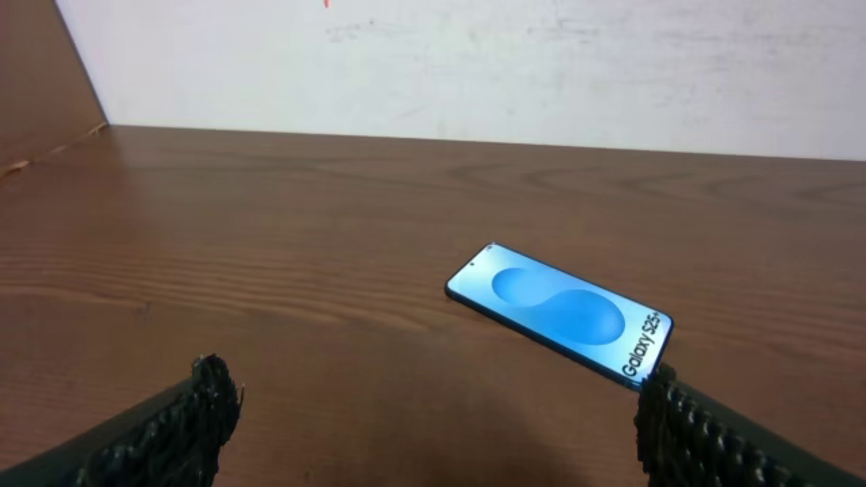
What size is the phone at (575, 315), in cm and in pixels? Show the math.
Physical span ≈ 15.8 cm
Endpoints: (468, 261), (659, 357)
Span in pixels = √((659 − 468)² + (357 − 261)²) = 214 px
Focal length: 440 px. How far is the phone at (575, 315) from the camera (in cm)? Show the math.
Distance = focal length × physical span / span in pixels = 440 × 15.8 / 214 = 32.5 cm
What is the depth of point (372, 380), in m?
0.280
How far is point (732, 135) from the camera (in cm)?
56.4
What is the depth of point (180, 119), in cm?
62.7
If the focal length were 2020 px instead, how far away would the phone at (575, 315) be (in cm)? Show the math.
Distance = focal length × physical span / span in pixels = 2020 × 15.8 / 214 = 149.1 cm
